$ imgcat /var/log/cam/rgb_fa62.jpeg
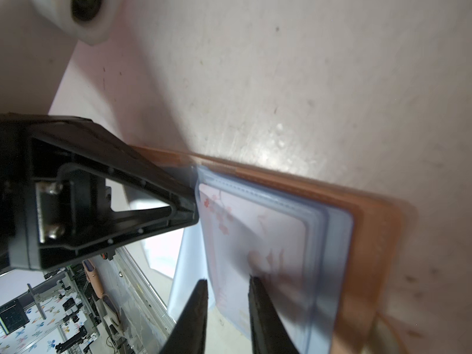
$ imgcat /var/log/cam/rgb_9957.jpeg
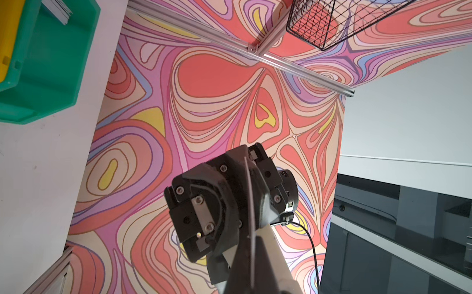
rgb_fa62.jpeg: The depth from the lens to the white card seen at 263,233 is 9 centimeters.
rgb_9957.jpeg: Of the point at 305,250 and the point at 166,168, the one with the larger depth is the point at 305,250.
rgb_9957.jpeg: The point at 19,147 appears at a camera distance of 33 centimeters.
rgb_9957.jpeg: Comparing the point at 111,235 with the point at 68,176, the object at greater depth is the point at 111,235.
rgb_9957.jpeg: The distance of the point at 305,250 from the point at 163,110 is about 76 centimeters.
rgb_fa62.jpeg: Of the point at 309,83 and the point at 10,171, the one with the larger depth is the point at 10,171.
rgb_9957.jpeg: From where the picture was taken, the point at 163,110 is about 68 centimeters away.
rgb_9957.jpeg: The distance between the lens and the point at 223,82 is 74 centimeters.
